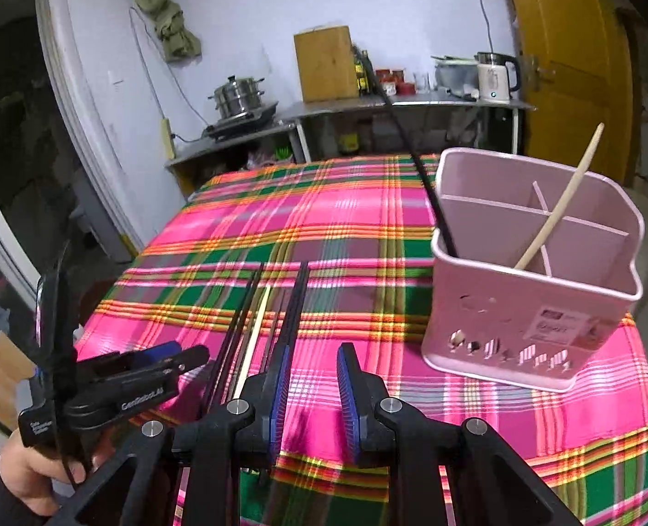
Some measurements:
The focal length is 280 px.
Comparing the spot at (331, 484) with the pink holder located at (533, 289), the object at greater depth is the spot at (331, 484).
The distance from the camera to the spot at (335, 476) is 15.2 cm.
Of the spot at (534, 190) and the spot at (287, 42), nearest the camera position is the spot at (534, 190).
